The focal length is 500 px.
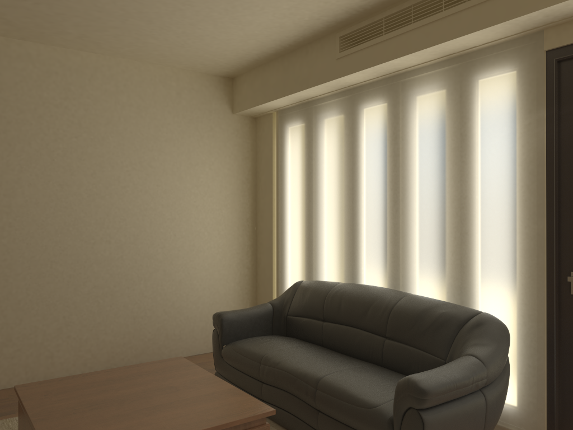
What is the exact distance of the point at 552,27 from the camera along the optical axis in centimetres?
295

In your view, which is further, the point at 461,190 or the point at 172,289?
the point at 172,289

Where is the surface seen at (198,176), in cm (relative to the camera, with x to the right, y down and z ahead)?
(-93, -41, 529)

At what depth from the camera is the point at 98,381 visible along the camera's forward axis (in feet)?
9.76

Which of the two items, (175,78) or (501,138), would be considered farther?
(175,78)

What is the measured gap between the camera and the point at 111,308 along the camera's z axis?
475cm

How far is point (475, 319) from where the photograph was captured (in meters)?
3.06

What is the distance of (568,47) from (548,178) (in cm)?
76

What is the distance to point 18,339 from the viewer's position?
4.29m

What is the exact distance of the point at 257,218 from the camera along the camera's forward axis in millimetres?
5662

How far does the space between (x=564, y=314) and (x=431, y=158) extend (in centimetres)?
137

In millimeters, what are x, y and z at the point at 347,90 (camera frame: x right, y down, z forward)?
(544, -1100, 4402)

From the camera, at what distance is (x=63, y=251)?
451cm

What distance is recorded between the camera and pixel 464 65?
344 cm

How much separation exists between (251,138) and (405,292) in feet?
9.24

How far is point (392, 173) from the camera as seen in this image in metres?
3.97

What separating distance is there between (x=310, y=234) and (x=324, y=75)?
151cm

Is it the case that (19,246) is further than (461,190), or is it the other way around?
(19,246)

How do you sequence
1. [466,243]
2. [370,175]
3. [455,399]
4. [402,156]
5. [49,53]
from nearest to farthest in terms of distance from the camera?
[455,399], [466,243], [402,156], [370,175], [49,53]

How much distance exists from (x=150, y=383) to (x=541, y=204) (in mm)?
2575

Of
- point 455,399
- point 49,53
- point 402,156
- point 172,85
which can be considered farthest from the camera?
point 172,85

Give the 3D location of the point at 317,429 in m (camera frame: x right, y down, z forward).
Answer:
(0.20, 1.35, 3.13)

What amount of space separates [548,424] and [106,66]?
4585mm
